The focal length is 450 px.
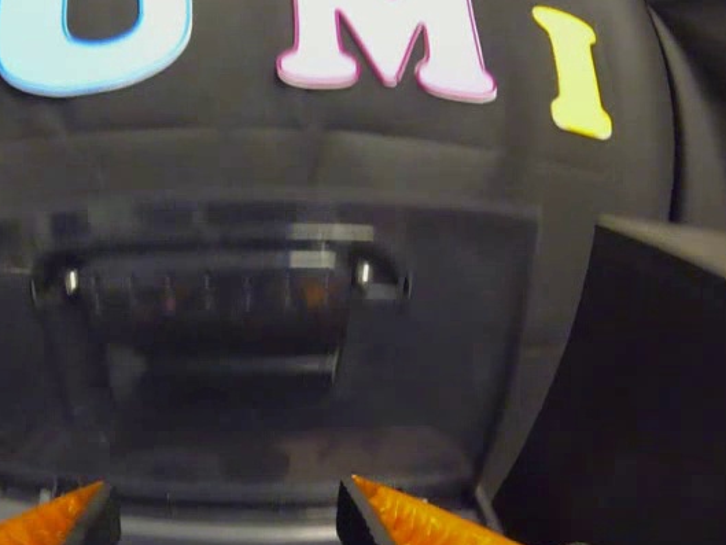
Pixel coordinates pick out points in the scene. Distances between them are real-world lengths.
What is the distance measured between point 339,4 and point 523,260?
52.6 cm

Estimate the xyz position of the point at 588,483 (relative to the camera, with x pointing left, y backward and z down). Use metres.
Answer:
(-0.156, -0.229, 0.142)

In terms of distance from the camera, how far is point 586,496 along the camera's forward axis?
22.6 centimetres

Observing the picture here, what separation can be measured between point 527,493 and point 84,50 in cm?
71.7

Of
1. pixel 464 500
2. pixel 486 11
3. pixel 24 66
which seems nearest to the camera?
pixel 464 500

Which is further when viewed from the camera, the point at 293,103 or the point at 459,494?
the point at 293,103

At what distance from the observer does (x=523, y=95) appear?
0.693 metres

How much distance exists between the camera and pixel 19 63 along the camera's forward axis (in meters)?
0.398

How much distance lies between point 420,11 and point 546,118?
30.0 cm

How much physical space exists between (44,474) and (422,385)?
10.38 inches

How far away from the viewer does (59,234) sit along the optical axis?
192 millimetres

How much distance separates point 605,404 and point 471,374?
0.093 metres

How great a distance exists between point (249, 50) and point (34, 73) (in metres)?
0.286

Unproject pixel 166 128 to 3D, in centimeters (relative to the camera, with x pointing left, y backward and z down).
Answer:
(23.7, -50.9, -21.8)

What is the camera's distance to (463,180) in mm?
692

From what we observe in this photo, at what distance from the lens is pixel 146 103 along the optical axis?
1.602 ft

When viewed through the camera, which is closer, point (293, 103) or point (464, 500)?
point (464, 500)

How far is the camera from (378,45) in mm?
581

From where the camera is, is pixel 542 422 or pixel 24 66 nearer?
pixel 542 422

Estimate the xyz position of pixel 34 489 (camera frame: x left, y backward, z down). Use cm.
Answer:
(21.9, -21.6, 17.7)

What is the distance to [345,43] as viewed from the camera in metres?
0.564

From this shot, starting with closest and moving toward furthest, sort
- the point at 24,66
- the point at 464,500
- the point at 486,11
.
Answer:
the point at 464,500
the point at 24,66
the point at 486,11

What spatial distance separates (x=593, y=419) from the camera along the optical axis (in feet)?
0.795
